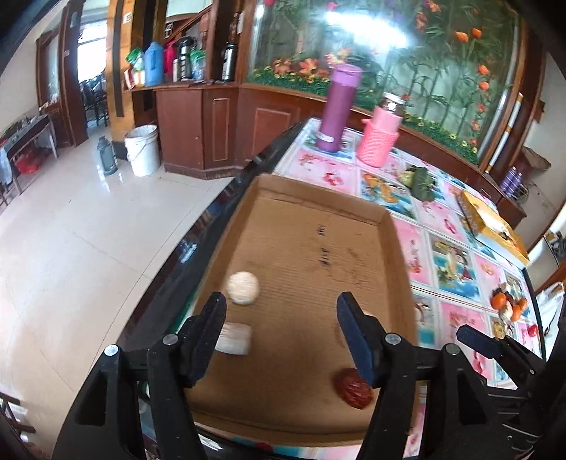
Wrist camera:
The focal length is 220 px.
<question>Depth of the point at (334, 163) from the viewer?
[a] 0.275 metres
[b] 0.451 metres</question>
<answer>b</answer>
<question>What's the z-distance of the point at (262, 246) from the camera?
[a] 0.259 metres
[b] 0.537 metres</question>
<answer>a</answer>
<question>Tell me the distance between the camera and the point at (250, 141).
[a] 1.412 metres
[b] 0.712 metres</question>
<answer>a</answer>
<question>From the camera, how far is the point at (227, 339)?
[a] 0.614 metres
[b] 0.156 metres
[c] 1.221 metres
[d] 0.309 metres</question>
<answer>b</answer>
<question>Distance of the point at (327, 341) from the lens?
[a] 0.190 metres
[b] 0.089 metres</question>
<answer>a</answer>
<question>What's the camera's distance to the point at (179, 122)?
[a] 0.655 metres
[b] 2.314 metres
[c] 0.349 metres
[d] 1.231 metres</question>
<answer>d</answer>
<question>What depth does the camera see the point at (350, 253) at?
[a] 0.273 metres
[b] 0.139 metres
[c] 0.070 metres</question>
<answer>a</answer>
